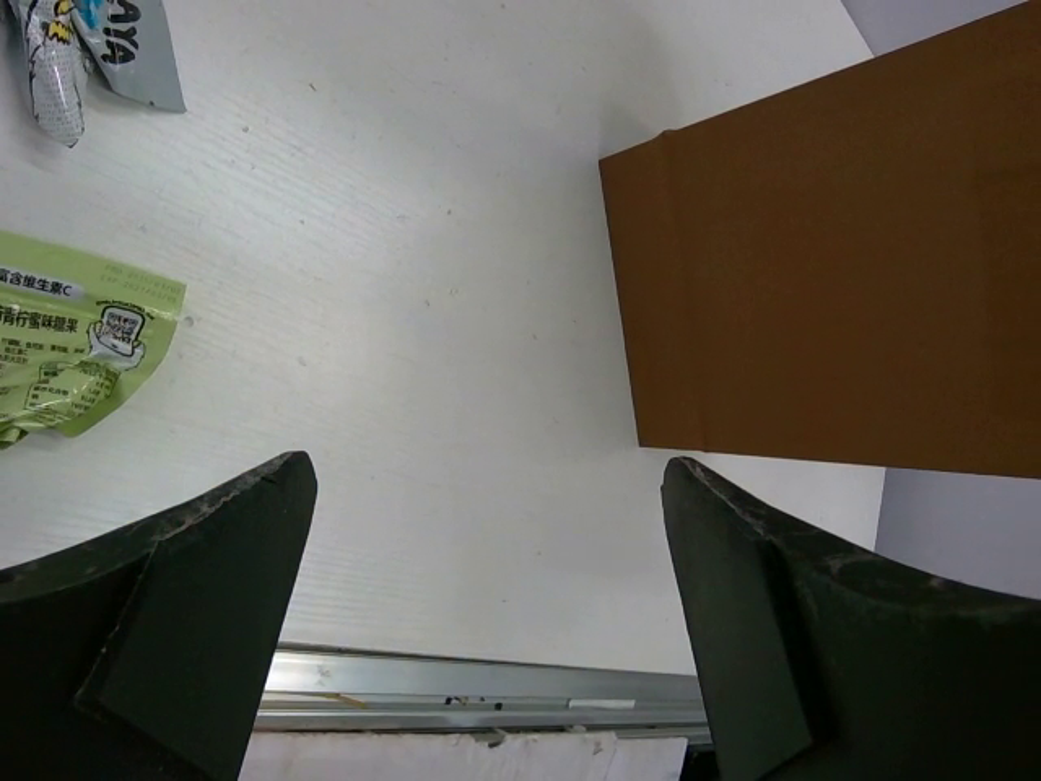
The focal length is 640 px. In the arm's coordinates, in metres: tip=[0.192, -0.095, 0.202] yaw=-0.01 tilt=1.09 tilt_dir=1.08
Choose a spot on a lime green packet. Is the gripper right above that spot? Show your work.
Lime green packet: at (88, 321)
Going straight down, the gripper lands at: (226, 438)
Error right in the image ≈ -0.056 m
Error up in the image ≈ 0.047 m
Image right, in the arm's axes = (cos(yaw), sin(yaw)) = (cos(-0.01), sin(-0.01)) = (1.000, -0.010)
Image up, in the arm's axes = (-sin(yaw), cos(yaw)) = (0.010, 1.000)
Move = error right × image right + error up × image up = -0.056 × (1.000, -0.010) + 0.047 × (0.010, 1.000) = (-0.056, 0.048) m
Goal = tip + move = (0.192, -0.095) + (-0.056, 0.048) = (0.136, -0.047) m
Distance to move = √((-0.056)² + 0.048²) = 0.074 m
Lined up (within 0.02 m)? 0.074 ≥ 0.02, so no
